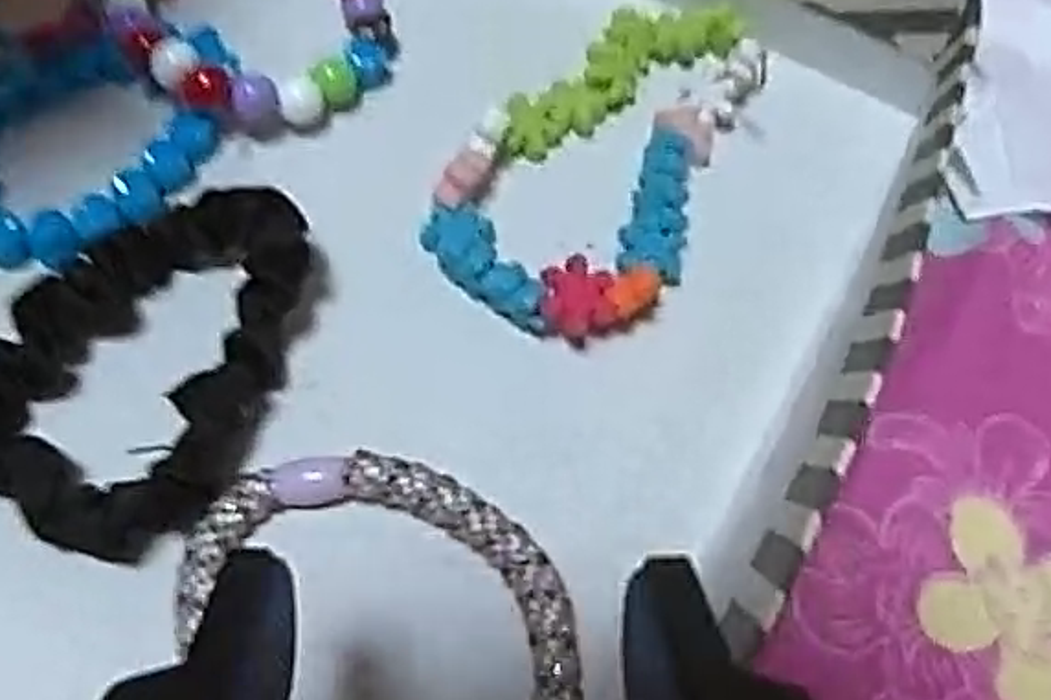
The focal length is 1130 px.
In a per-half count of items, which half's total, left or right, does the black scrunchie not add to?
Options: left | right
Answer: right
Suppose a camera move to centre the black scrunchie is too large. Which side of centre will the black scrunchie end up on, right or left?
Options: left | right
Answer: right
